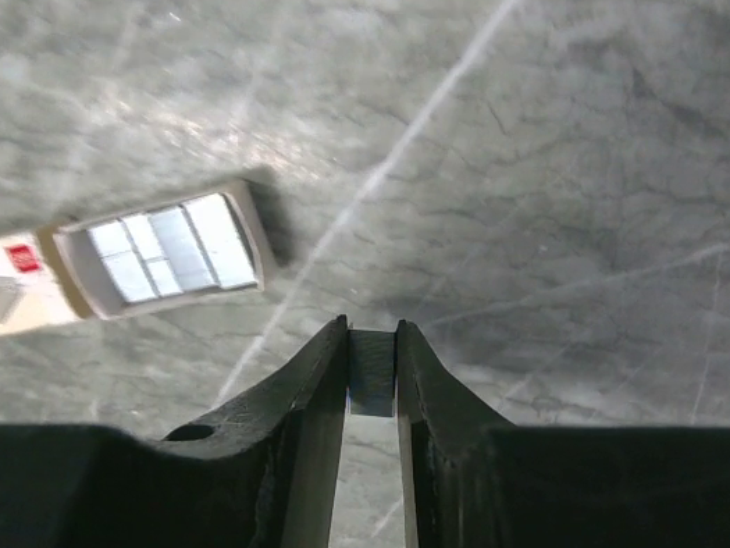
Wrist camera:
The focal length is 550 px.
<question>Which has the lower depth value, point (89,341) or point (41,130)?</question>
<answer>Point (41,130).</answer>
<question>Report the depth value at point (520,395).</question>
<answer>Roughly 7 in.</answer>
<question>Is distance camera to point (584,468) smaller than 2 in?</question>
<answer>Yes.</answer>
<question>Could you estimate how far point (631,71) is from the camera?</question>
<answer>Roughly 5 in.</answer>
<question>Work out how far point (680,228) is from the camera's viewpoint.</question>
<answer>Roughly 5 in.</answer>
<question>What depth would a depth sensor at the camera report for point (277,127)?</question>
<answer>Roughly 6 in.</answer>
